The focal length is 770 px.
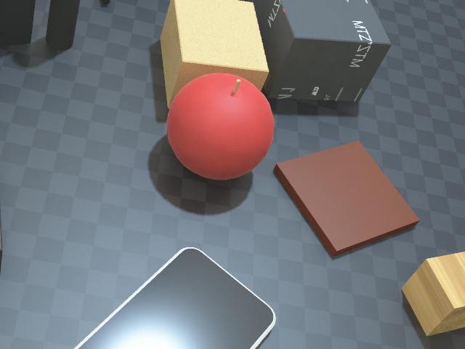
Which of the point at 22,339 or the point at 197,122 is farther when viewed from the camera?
the point at 197,122

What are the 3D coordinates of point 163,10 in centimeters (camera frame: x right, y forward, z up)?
(-5.8, 63.6, 13.6)

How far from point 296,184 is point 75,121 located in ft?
0.53

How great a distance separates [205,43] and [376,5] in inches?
9.83

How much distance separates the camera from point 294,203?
542mm

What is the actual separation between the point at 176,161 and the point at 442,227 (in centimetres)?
20.3

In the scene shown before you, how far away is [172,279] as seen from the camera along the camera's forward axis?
46.4 cm

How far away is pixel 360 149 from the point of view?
0.59 m

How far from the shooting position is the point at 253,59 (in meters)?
0.55

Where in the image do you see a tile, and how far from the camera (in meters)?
(345, 197), 0.549 meters

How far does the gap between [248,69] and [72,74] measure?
0.424ft

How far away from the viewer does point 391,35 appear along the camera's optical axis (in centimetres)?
70.5

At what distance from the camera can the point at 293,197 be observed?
54.4cm

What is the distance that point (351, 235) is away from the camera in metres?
0.53

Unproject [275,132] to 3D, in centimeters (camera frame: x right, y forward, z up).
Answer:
(3.3, 58.2, 3.2)

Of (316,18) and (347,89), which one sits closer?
(316,18)

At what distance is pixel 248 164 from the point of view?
0.51 m

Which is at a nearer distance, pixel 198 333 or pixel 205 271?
pixel 198 333
